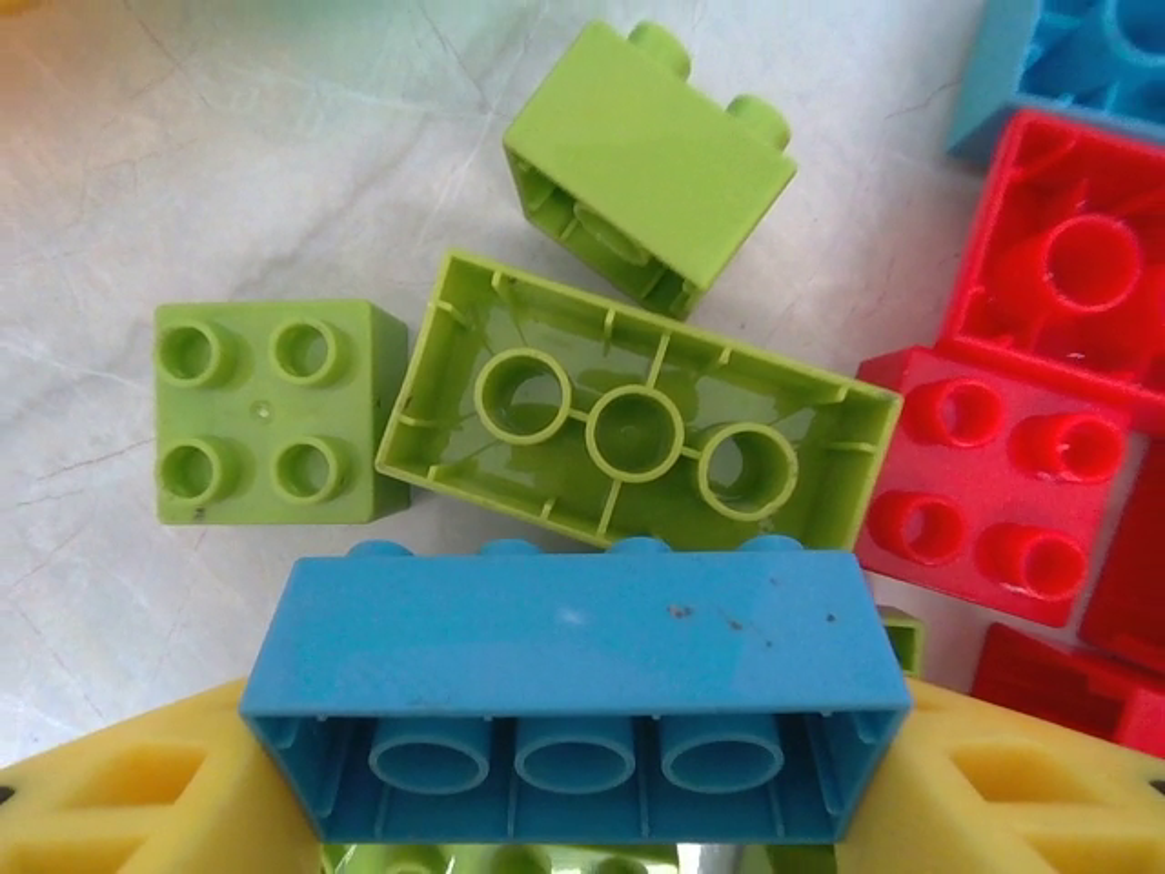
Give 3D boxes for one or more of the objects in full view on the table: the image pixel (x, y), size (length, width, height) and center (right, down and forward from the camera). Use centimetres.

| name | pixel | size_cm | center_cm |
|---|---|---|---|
| green toy brick | [810, 416] | [6.4, 3.4, 2.1] | [0.7, -0.1, 10.7] |

